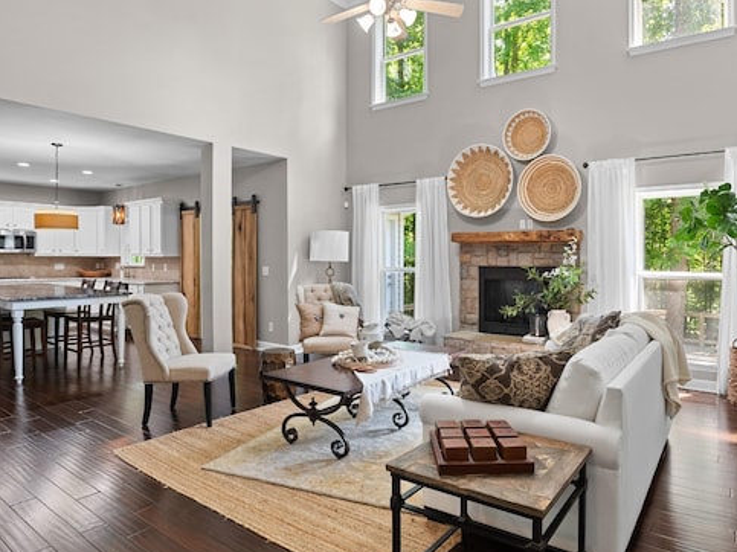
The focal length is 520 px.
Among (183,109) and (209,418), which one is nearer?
(209,418)

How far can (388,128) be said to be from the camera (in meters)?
7.15

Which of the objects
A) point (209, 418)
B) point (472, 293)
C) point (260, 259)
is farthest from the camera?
point (260, 259)

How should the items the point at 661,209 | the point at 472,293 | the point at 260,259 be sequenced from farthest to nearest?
the point at 260,259, the point at 472,293, the point at 661,209

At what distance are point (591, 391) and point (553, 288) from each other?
333 centimetres

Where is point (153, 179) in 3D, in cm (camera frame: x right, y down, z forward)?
(-369, -169, 937)

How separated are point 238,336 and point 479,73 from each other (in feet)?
16.1

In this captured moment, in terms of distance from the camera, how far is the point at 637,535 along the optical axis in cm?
239

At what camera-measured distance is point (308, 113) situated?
7.10 m

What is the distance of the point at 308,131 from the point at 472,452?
5968 millimetres

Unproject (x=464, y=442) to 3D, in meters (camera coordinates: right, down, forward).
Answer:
(0.36, 0.61, 1.91)

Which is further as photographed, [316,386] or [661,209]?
[661,209]

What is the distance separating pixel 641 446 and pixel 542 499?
1.16m

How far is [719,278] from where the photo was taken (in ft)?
15.7

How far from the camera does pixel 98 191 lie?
11291 mm

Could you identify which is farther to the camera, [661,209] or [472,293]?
[472,293]

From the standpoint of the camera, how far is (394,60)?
23.8ft

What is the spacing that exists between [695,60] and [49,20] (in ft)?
19.2

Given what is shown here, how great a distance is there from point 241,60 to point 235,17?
472mm

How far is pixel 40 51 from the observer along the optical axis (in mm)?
4610

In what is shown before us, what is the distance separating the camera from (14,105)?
4.64 meters

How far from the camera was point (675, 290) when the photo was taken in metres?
5.05

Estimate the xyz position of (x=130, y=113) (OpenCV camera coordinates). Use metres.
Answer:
(-2.27, -1.57, 5.22)
